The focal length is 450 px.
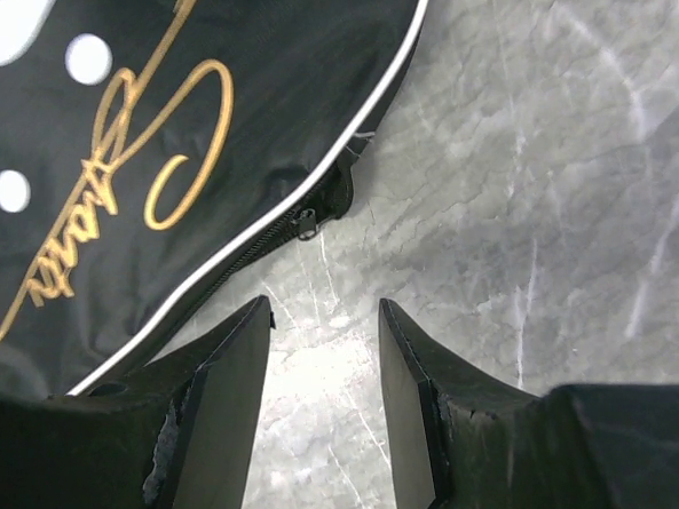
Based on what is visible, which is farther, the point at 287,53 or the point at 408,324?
the point at 287,53

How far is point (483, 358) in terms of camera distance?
0.202 meters

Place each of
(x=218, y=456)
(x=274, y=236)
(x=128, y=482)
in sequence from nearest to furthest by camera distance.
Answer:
(x=128, y=482) → (x=218, y=456) → (x=274, y=236)

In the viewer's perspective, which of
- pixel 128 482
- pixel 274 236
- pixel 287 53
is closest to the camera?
pixel 128 482

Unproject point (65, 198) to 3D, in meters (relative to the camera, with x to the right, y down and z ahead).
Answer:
(-0.115, -0.024, 0.187)

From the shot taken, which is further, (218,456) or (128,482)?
(218,456)

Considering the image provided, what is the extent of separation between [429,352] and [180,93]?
0.463 feet

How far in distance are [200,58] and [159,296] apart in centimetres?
9.6

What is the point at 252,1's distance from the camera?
0.167m

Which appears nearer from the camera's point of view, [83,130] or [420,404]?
[420,404]

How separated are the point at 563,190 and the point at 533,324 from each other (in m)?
0.059

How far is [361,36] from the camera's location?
166mm

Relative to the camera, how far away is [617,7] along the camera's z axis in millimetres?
174

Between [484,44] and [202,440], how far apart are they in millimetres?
180

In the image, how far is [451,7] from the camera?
0.184m

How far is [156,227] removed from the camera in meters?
0.184

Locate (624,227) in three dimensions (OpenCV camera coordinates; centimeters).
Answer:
(11.8, -1.1, 18.4)

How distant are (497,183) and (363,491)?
0.160 m

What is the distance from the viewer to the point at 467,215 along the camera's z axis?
194mm

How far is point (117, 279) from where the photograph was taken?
18.8 cm

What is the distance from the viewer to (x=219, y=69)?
0.172 meters

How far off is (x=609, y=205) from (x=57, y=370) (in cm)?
24.5

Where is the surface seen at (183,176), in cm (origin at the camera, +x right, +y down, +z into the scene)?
(-6.2, -3.1, 18.0)
